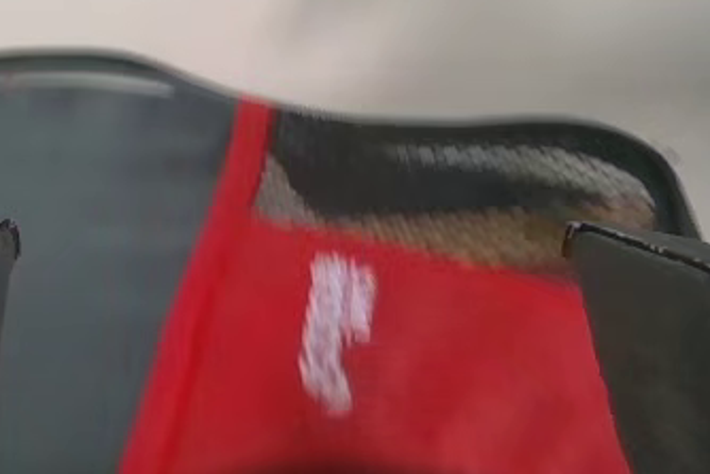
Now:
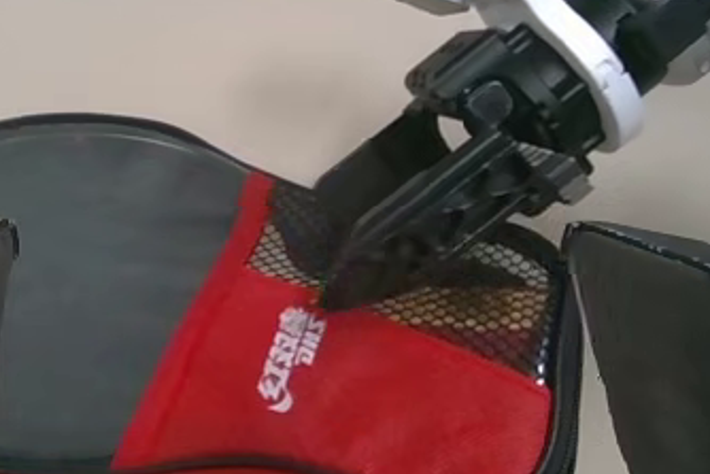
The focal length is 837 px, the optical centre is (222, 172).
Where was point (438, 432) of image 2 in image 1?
[553, 402]
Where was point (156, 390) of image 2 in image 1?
[158, 389]
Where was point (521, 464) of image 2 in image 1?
hidden
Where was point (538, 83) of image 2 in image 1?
moved
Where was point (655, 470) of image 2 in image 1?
on the gripper
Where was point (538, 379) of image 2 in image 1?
hidden
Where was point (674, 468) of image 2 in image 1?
on the gripper
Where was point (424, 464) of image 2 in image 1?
[545, 448]
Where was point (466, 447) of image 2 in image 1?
[595, 417]
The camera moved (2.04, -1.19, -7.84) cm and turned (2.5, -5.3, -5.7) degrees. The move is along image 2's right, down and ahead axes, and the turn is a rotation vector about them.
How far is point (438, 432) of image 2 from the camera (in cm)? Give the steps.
Same point in image 1: (553, 402)
Lens distortion: small
With the camera's turn undone = (553, 402) rotated by (-2.5, 5.3, 5.7) degrees = (623, 490)
Disparity in x = 623 − 438 = 185 px
Pixels from centre = 623 − 222 = 401 px
Depth = (focal length × move right − pixels from centre × move ahead) ÷ disparity = (837 × 2.04 − 401 × (-7.84)) ÷ 185 = (1707.48 − (-3143.84)) ÷ 185 = 4851.32 ÷ 185 = 26.2 cm
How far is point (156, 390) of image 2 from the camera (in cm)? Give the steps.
Same point in image 1: (158, 389)
Lens distortion: small
With the camera's turn undone = (158, 389) rotated by (-2.5, 5.3, 5.7) degrees = (212, 424)
Disparity in x = 212 − 156 = 56 px
Pixels from centre = 212 − 222 = -10 px
Depth = (focal length × move right − pixels from centre × move ahead) ÷ disparity = (837 × 2.04 − (-10) × (-7.84)) ÷ 56 = (1707.48 − 78.4) ÷ 56 = 1629.08 ÷ 56 = 29.1 cm
